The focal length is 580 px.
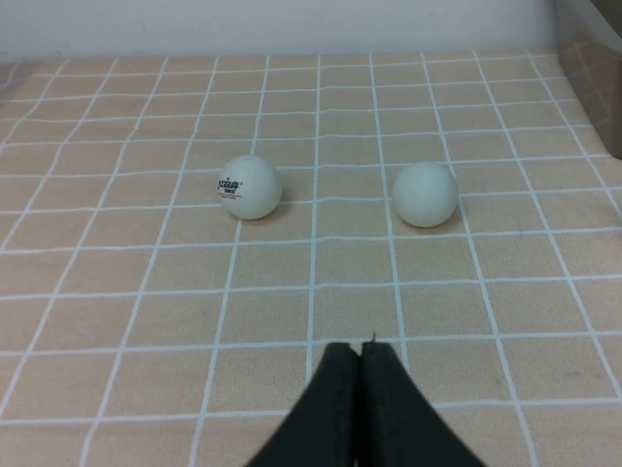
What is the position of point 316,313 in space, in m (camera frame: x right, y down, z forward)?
(0.003, 0.043, 0.314)

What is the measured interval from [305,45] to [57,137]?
23.8 centimetres

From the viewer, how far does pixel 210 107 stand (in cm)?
49.4

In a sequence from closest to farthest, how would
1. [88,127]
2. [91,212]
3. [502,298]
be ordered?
[502,298] < [91,212] < [88,127]

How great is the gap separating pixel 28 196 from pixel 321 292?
22.3cm

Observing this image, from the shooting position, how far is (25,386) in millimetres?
293

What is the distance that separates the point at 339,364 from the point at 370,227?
0.871ft

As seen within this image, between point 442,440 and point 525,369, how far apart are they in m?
0.22

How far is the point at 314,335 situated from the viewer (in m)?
0.30

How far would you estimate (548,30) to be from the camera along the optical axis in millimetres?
534

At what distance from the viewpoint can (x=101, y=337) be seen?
1.028 ft

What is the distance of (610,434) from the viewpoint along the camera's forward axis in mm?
248

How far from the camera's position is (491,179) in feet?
1.29

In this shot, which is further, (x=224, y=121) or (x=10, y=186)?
(x=224, y=121)

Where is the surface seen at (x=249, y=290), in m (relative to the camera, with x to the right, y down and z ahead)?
(-0.034, 0.032, 0.331)

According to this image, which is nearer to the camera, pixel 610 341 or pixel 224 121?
pixel 610 341

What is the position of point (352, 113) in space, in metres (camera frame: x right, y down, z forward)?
(0.033, -0.097, 0.474)

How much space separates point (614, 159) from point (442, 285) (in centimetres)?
17.8

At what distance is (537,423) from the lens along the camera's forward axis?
0.836ft

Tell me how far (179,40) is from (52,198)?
0.762 ft

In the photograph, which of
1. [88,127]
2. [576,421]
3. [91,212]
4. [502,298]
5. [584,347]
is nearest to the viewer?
[576,421]

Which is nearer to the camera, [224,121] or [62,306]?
[62,306]

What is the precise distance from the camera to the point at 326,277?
1.096 feet
